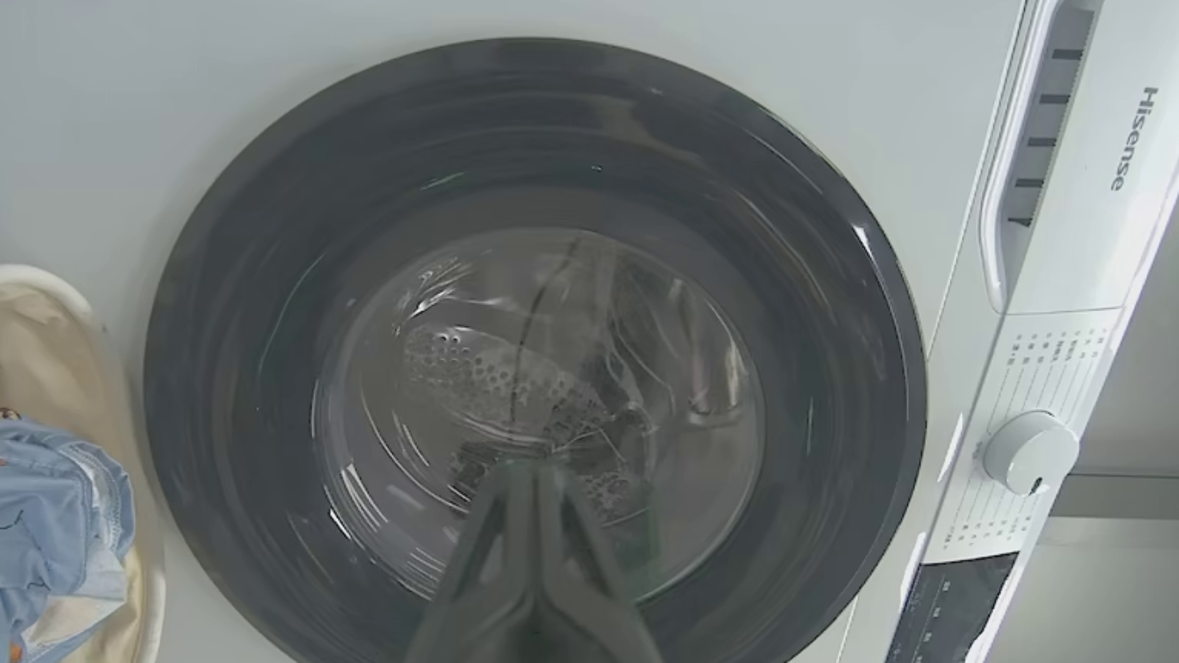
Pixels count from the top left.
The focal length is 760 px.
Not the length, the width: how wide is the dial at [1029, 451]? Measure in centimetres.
5 cm

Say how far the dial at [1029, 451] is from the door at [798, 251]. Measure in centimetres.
22 cm

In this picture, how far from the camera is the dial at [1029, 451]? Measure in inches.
19 in

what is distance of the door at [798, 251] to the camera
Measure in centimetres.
42 cm

